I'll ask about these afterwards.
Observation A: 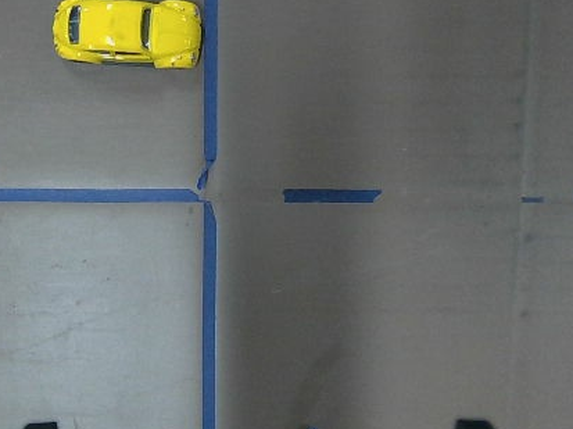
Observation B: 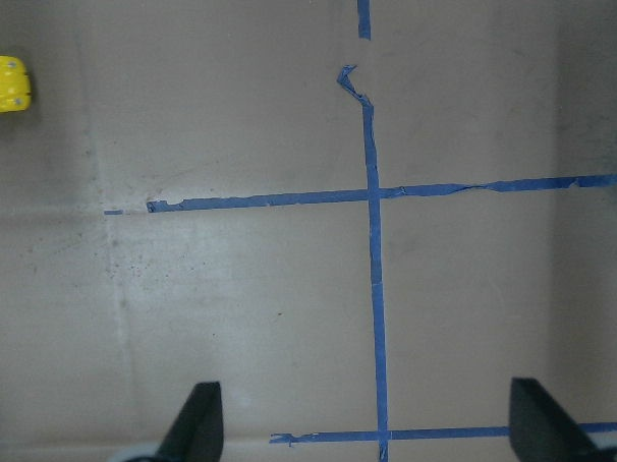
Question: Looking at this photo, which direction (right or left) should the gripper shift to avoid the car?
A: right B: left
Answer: A

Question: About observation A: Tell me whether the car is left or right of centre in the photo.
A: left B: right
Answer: A

